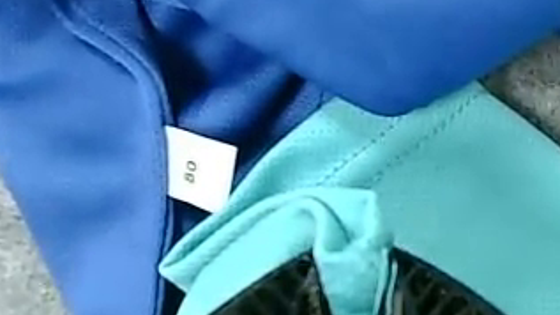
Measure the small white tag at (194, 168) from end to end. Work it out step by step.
Actual size ≈ 1.3 cm
Edges: (184, 200), (204, 138)
Size in the image = √((204 - 184)² + (200 - 138)²) = 65 px
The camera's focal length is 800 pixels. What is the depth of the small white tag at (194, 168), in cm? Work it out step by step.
Depth = focal length × actual size / size in the image = 800 × 1.3 / 65 = 16.0 cm
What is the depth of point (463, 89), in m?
0.161
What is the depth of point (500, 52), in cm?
14.0
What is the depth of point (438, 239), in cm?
16.1
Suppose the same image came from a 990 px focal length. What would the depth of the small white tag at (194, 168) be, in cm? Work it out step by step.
Depth = focal length × actual size / size in the image = 990 × 1.3 / 65 = 19.8 cm
